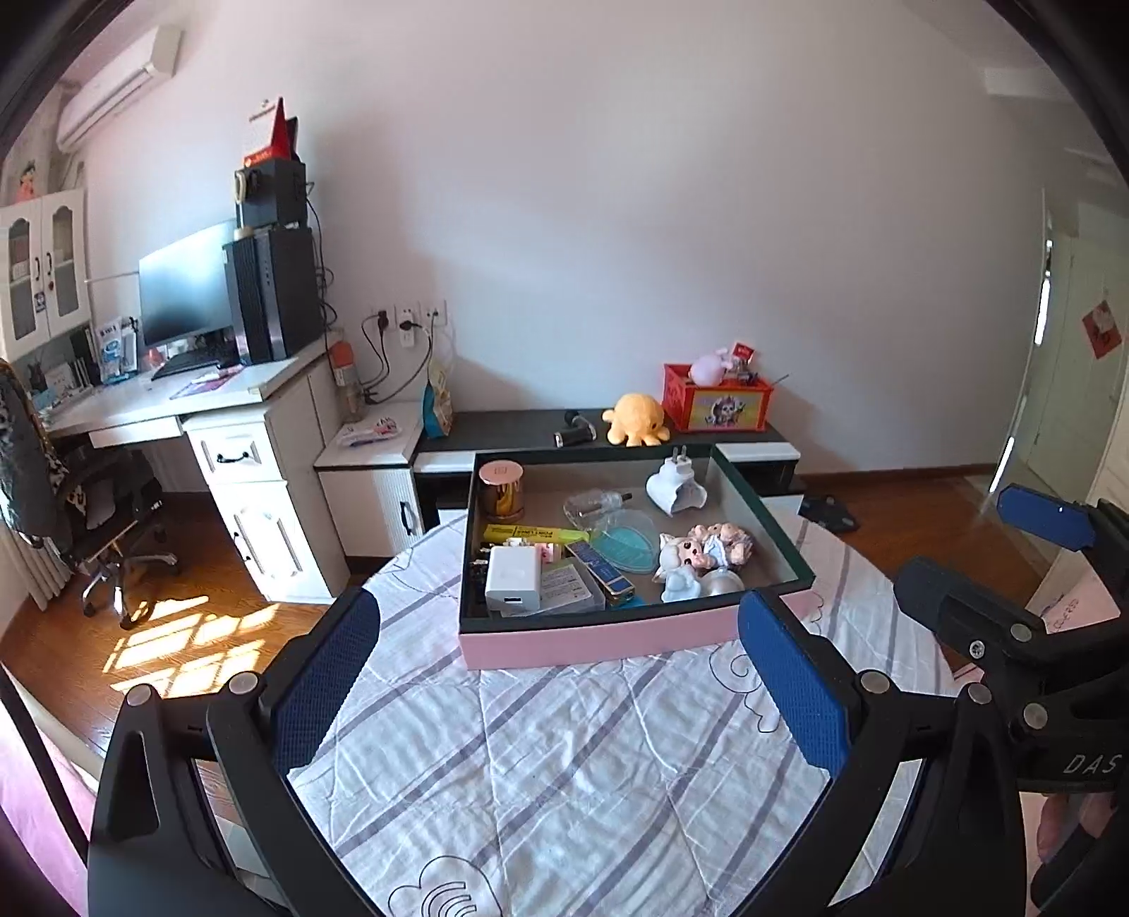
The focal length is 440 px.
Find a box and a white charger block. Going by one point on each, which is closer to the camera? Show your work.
Box: at (731, 405), depth ≈ 130.7 cm
White charger block: at (515, 568), depth ≈ 31.8 cm
Comparison: 31.8 < 130.7
Closer: white charger block
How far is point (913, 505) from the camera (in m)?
1.64
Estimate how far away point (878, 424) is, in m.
1.65
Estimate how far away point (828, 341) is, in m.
1.44
